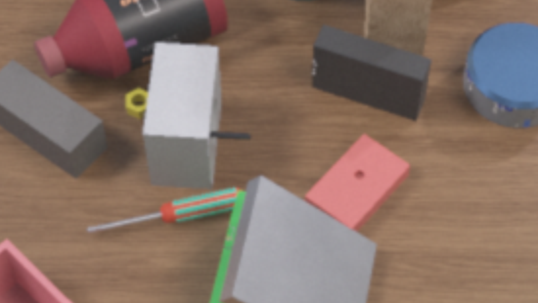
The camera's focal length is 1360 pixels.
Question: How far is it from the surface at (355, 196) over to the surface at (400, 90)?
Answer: 4 inches

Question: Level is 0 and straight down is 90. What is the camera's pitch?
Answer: 57°

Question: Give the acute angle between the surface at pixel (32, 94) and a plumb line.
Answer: 90°

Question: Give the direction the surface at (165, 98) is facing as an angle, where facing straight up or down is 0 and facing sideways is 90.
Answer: 0°

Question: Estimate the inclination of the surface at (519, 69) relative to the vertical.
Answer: 90°

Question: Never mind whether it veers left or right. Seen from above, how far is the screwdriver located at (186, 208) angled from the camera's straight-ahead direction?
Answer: 76°

